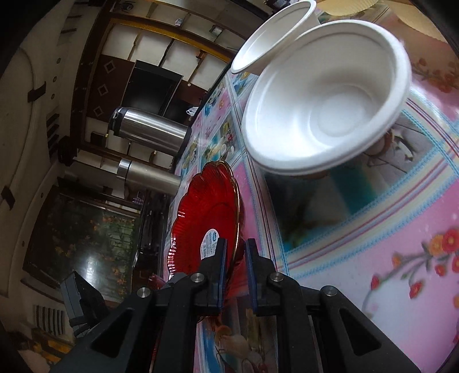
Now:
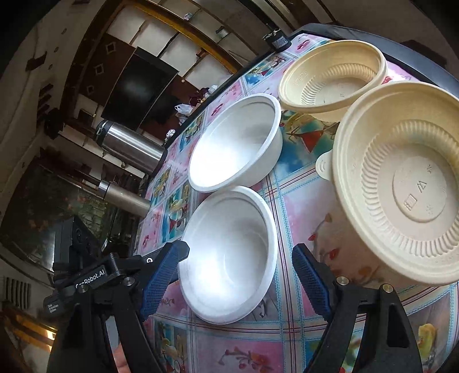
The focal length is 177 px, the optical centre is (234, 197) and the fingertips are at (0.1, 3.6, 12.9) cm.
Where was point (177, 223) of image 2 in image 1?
[222, 158]
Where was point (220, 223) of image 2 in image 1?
[295, 84]
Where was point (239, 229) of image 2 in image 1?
[319, 92]
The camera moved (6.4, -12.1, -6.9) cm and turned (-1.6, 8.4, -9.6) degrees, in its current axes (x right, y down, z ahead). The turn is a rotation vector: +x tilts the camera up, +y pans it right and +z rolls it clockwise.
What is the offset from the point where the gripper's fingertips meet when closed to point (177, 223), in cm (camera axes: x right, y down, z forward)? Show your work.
Match in image 1: (222, 158)
Lens distortion: small
Without the rotation = (222, 158) rotated by (1.6, -8.4, 9.6) degrees = (203, 148)
Parallax in y = 148 - 223 = -75 px
Pixels from centre = 148 - 197 = -49 px
Depth = (focal length × move down - pixels from centre × move ahead) / parallax = (177 × (-12.1) - (-49) × (-6.9)) / (-75) = (-2141.7 - 338.1) / (-75) = -2479.8 / (-75) = 33.1 cm
Right of the camera ≈ -11.0 cm
Down from the camera ≈ 5.1 cm
Offset = (right, down, depth) - fingertips = (-11.0, 5.1, 33.1) - (0.1, 3.6, 12.9) = (-11.1, 1.5, 20.2) cm
If I closed now, would that point be between the fingertips? no
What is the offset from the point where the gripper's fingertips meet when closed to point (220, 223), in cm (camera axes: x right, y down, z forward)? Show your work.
Match in image 1: (295, 84)
Lens distortion: too large to triangulate
Depth ≈ 19.5 cm
Right of the camera = (x - centre x) × depth / focal length = (220 - 234) × 19.5 / 177 = -1.5 cm
Down from the camera = (y - centre y) × depth / focal length = (223 - 197) × 19.5 / 177 = 2.9 cm
Offset = (right, down, depth) - fingertips = (-1.5, 2.9, 19.5) - (0.1, 3.6, 12.9) = (-1.6, -0.7, 6.6) cm
If I closed now, would that point be between the fingertips? no
